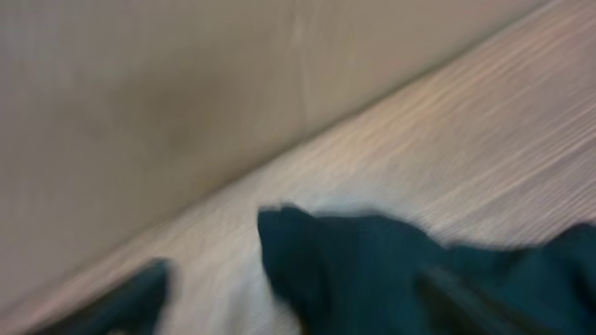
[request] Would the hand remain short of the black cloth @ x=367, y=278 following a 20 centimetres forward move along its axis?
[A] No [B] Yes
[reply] A
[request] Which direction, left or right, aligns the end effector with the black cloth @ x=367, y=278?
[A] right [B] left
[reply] A
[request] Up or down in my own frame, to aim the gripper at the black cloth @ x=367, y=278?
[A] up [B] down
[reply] B
